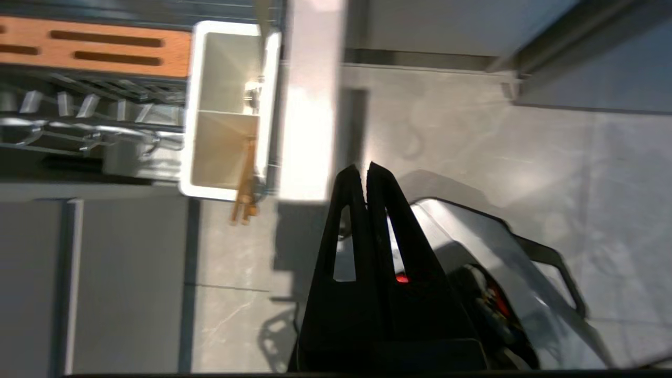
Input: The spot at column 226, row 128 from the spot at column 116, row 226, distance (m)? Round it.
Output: About 0.35 m
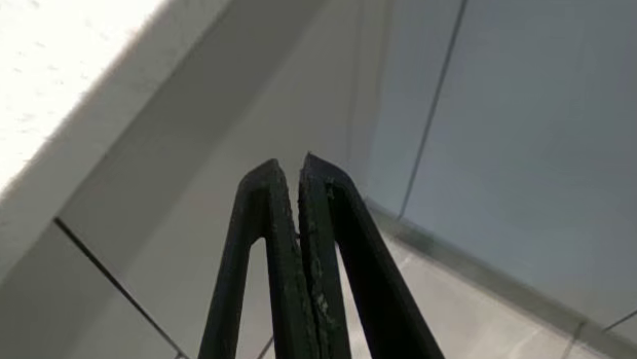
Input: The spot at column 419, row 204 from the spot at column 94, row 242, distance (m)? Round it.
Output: About 0.65 m
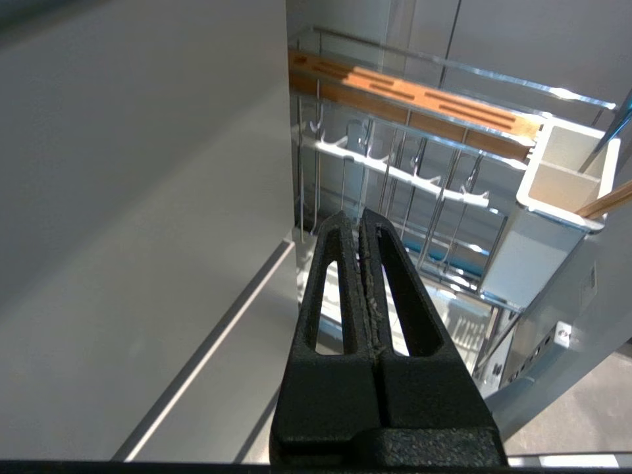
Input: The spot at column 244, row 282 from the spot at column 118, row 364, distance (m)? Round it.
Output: About 0.18 m
